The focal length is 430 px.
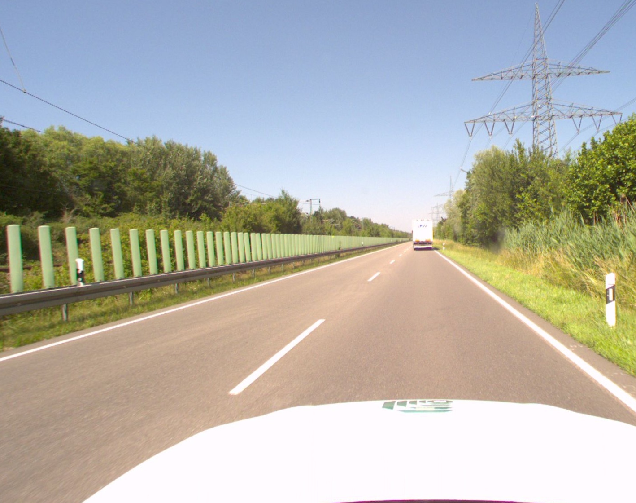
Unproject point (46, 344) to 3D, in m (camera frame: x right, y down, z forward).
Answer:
(-4.08, 1.42, 7.98)

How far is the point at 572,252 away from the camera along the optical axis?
10335 millimetres

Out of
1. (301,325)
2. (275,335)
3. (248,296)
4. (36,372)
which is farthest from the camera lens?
(248,296)

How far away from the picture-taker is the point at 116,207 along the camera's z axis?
226 ft

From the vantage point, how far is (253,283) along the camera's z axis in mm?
17661

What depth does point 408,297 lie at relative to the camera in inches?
433

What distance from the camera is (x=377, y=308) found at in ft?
31.1

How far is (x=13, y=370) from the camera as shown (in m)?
6.44

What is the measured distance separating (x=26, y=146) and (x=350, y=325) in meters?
57.1

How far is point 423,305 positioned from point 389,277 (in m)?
7.32

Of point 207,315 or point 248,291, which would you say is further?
point 248,291

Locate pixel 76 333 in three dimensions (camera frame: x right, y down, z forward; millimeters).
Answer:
(-4067, 1400, 8820)

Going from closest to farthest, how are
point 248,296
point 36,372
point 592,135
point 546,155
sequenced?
1. point 36,372
2. point 248,296
3. point 592,135
4. point 546,155

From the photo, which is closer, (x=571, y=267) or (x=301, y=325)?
(x=301, y=325)

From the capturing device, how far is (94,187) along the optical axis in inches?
2502

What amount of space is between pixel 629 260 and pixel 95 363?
9534mm

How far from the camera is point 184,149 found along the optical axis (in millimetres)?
85349

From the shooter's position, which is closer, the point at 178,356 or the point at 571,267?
the point at 178,356

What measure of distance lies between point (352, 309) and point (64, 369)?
4.96 metres

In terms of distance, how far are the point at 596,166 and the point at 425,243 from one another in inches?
1654

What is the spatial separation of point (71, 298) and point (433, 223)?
47.5m

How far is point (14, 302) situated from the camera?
868 cm

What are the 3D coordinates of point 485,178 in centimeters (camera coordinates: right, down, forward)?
(1433, -609, 3479)
